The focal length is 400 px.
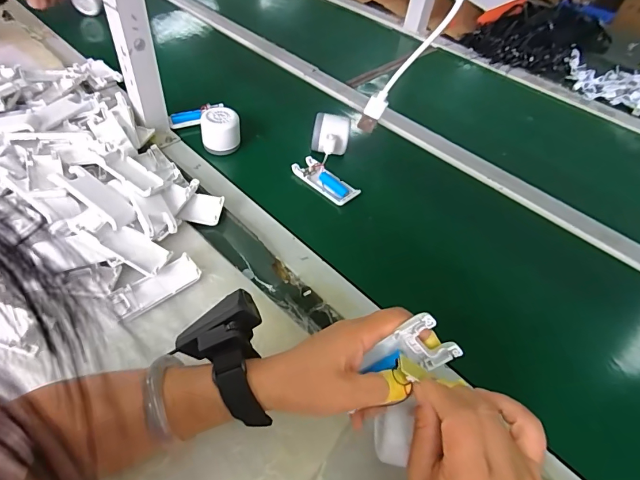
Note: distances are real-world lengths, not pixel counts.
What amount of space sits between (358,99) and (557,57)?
1.620 ft

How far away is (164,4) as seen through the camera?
3.291 ft

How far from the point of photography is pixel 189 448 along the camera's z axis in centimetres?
34.4

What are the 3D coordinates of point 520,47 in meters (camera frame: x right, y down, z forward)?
(0.432, -0.421, 0.931)

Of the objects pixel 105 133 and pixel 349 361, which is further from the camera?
pixel 105 133

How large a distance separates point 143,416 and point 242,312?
10.9 centimetres

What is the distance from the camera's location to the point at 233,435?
356 millimetres

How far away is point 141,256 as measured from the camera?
0.45m

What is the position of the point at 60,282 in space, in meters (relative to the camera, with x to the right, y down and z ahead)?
(-0.285, 0.046, 0.415)

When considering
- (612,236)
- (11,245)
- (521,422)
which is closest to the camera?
(521,422)

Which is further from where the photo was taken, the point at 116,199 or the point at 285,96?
the point at 285,96

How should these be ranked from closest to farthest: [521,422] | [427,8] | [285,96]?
[521,422] < [285,96] < [427,8]

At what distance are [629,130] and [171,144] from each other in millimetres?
826

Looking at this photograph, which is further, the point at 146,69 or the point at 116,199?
the point at 146,69

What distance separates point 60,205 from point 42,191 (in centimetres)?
2.7

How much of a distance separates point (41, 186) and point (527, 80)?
0.91 meters

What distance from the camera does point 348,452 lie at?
0.36 m

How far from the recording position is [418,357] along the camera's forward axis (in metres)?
0.32

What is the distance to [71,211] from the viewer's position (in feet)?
1.46

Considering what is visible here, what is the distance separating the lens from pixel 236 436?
356mm

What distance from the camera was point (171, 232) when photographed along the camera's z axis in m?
0.47

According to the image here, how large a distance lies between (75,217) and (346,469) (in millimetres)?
391

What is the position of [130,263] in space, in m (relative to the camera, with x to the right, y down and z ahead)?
(-0.219, 0.027, 0.444)
